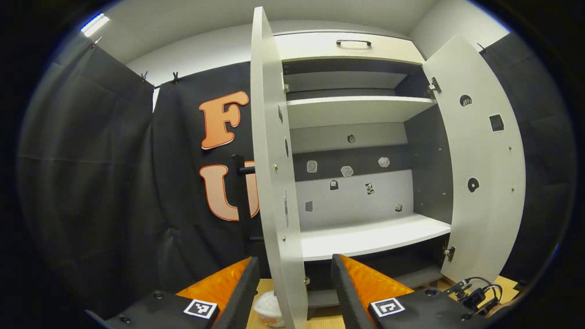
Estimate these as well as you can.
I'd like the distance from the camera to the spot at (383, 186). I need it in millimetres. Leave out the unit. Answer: 691
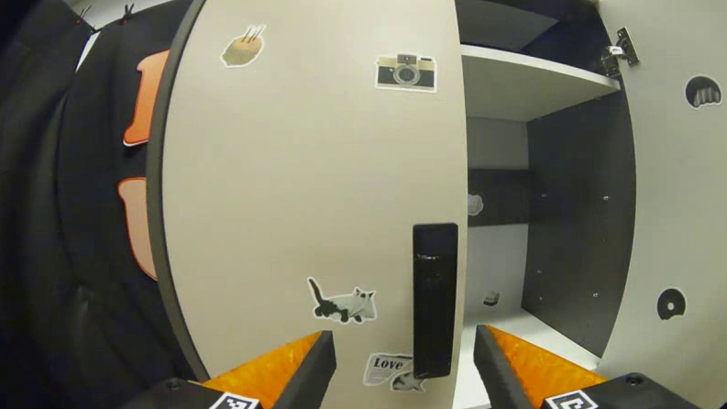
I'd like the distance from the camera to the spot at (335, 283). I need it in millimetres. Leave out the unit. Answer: 226
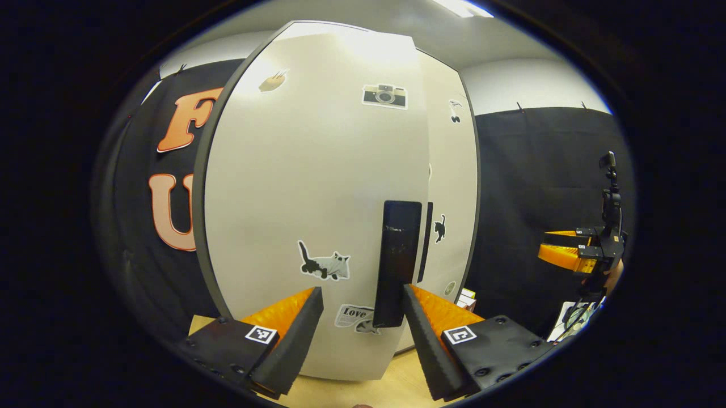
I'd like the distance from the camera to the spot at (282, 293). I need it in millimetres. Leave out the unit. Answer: 134
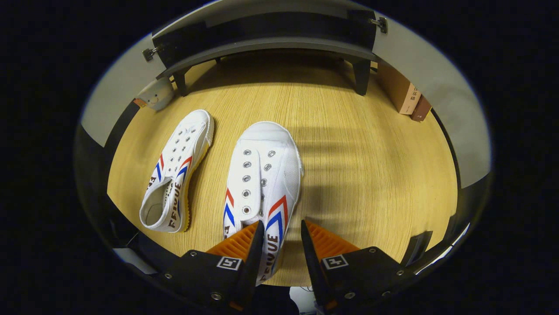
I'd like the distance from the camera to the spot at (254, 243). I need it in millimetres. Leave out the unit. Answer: 90
